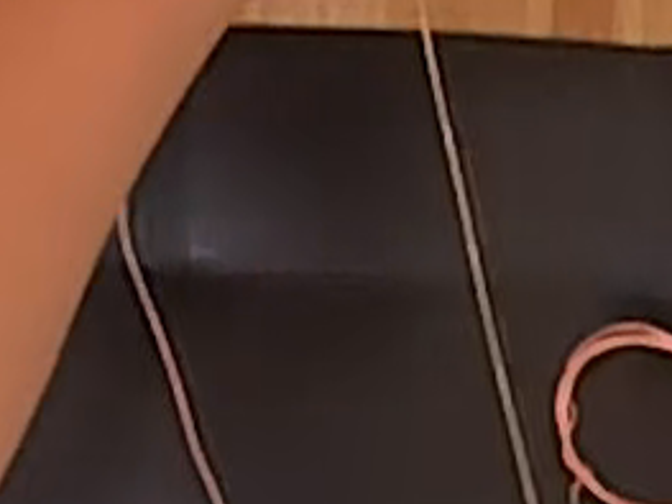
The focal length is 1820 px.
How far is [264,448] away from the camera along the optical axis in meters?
0.53

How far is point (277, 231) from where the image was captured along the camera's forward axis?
557 millimetres

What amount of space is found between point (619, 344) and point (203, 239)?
0.13m

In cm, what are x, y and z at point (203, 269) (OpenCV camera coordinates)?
(-4.0, 0.5, 54.7)

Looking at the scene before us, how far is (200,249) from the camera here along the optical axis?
55.2 centimetres

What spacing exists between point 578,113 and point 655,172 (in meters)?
0.03

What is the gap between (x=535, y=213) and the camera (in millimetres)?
546

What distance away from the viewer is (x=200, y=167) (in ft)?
1.85

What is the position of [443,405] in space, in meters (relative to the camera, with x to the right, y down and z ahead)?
(0.032, 0.045, 0.540)

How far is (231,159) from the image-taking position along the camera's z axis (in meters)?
0.56

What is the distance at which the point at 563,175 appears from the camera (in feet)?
1.82

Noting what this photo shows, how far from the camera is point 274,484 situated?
0.52 metres

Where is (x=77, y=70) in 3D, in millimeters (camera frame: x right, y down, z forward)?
(-51, -36, 360)

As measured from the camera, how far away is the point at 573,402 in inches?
20.10
